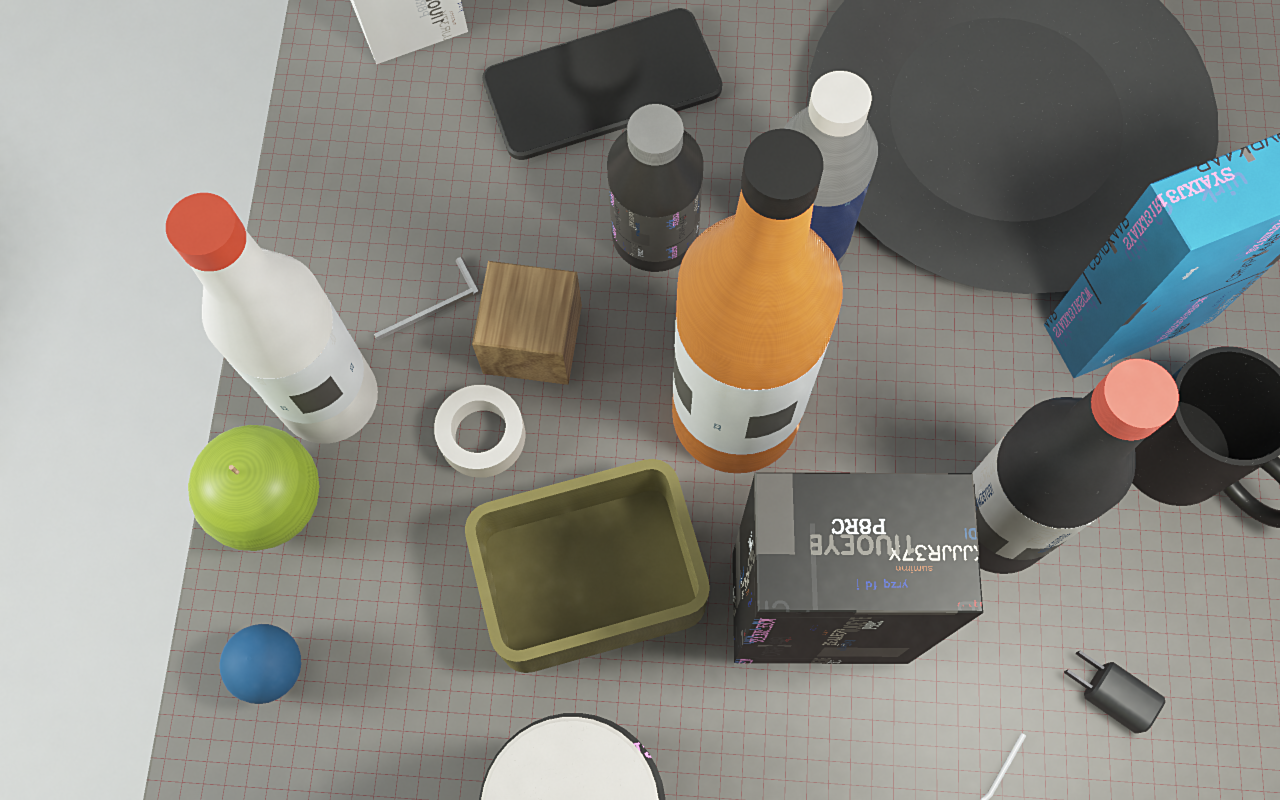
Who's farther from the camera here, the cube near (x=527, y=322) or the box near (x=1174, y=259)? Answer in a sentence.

That's the cube.

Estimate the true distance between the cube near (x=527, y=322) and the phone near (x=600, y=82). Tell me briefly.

19.3 centimeters

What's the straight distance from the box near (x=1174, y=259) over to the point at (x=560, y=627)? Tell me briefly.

About 37.5 centimeters.

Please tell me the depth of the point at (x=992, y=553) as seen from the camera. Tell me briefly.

About 70.7 centimeters from the camera.

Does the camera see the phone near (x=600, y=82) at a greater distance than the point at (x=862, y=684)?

yes

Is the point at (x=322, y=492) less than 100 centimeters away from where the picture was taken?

yes

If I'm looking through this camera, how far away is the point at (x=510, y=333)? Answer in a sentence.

The camera is 73.5 centimeters from the point at (x=510, y=333).

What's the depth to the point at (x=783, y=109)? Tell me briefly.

About 83.8 centimeters from the camera.

